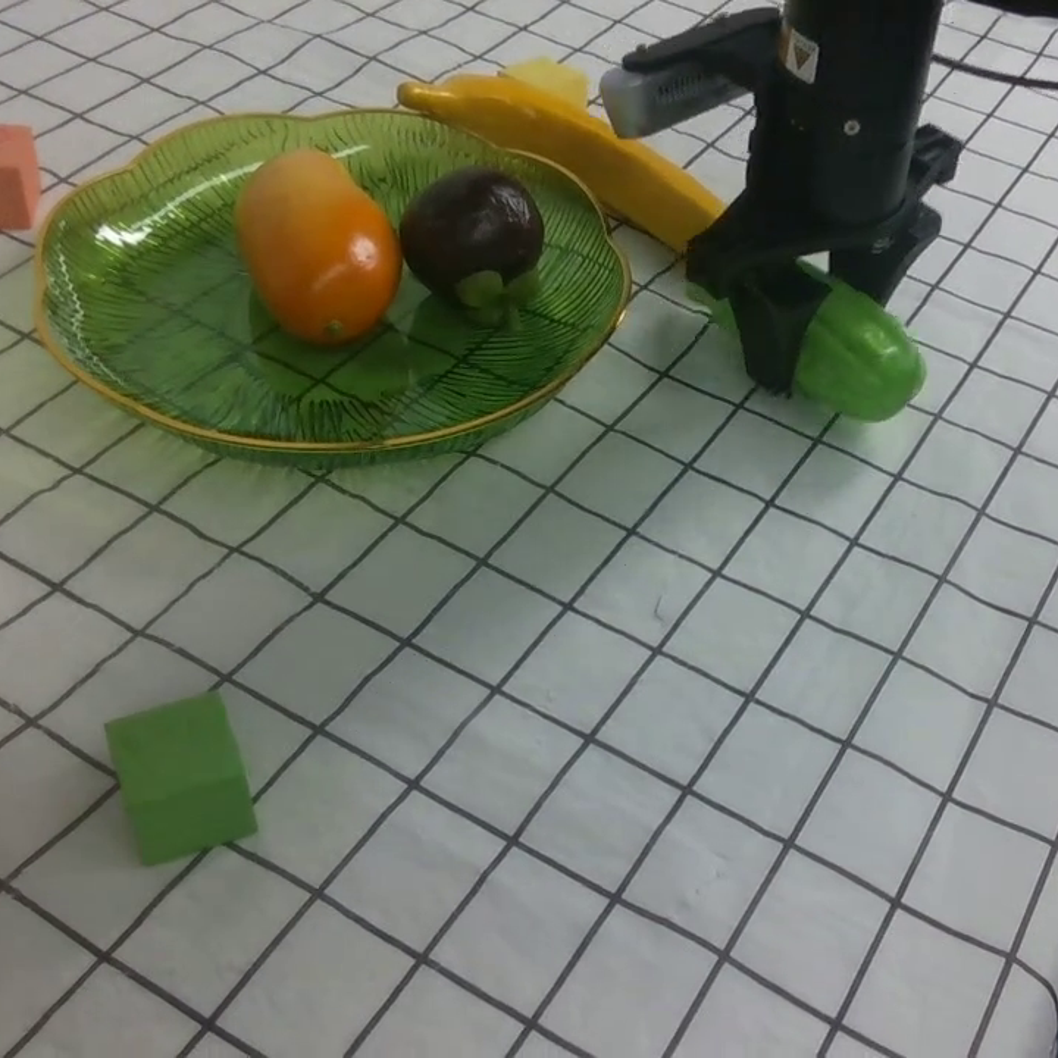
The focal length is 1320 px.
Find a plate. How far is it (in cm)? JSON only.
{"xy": [159, 328], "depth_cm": 60.2}
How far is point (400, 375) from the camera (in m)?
0.59
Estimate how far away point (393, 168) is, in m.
0.67
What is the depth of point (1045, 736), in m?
0.50
